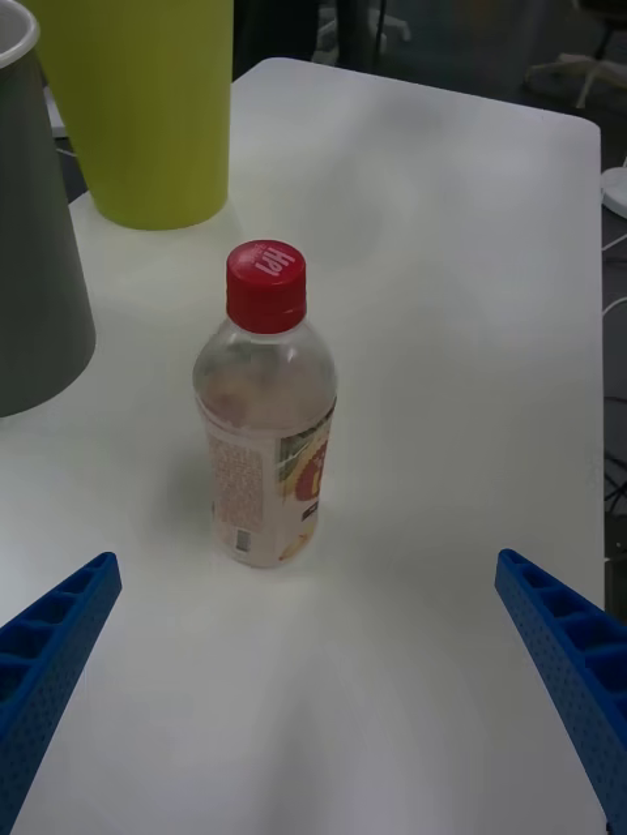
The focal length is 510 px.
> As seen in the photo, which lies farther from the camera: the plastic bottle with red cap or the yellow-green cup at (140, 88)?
the yellow-green cup
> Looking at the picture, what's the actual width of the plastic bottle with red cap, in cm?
6.2 centimeters
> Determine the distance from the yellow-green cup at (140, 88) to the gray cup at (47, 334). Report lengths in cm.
24.7 centimeters
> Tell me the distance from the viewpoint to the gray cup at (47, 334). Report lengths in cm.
38.1 centimeters
